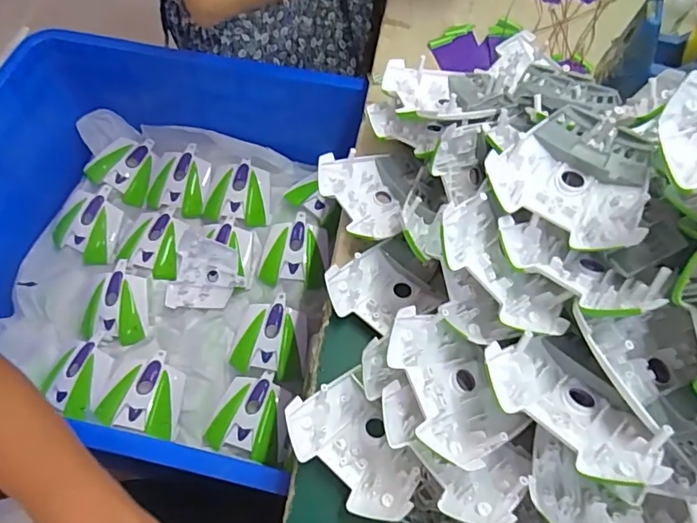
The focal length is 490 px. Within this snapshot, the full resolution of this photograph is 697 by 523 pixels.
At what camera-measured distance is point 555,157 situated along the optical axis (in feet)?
1.157

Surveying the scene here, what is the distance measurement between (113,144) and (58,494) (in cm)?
55.6

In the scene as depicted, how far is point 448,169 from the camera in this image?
0.414 metres

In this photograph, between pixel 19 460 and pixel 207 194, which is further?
pixel 207 194

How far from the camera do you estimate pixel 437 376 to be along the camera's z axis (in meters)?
0.332

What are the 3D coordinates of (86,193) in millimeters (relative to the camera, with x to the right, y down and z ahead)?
(-369, -95, 680)

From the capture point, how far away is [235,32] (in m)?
0.685

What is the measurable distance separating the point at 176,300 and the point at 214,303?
5.0 cm

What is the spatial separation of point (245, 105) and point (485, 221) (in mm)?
493

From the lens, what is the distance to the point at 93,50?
64.9 centimetres

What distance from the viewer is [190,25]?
70.9 cm

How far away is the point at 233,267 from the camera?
2.104ft

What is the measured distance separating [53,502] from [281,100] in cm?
54.9

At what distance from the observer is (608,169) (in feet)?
1.127

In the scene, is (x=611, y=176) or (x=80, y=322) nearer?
(x=611, y=176)

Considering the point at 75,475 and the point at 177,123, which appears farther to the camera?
the point at 177,123

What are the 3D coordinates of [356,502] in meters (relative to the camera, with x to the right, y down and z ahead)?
(0.005, 0.159, 0.322)

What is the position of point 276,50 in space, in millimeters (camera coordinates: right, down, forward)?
(-103, -299, 698)

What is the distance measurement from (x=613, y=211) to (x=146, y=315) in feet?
1.739

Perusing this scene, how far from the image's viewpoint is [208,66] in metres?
0.648

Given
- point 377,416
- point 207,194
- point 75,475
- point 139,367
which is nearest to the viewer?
point 75,475

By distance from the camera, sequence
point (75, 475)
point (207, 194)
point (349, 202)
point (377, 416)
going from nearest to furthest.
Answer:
point (75, 475) → point (377, 416) → point (349, 202) → point (207, 194)

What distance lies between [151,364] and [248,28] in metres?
0.471
